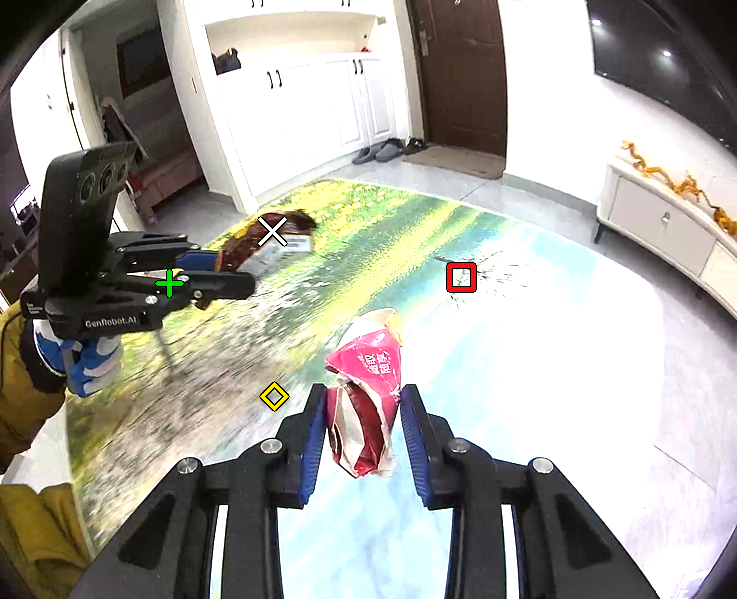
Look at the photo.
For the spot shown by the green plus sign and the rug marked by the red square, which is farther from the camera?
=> Looks like the rug marked by the red square.
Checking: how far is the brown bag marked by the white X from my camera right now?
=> The brown bag marked by the white X sits about 5.9 in away.
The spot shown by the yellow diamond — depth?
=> Somewhere near 7.6 in.
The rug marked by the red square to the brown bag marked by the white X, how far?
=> My estimate is 6.7 in.
